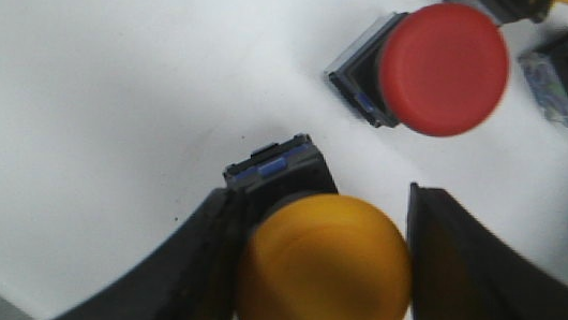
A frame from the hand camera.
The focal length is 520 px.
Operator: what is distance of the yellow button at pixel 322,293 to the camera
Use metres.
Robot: The camera is 0.105 metres from the yellow button at pixel 322,293.
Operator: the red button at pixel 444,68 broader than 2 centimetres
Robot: Yes.
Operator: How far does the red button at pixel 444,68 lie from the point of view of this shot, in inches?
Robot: Its depth is about 5.7 inches.
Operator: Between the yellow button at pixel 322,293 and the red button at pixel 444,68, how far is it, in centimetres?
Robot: Somewhere around 7.1 centimetres.
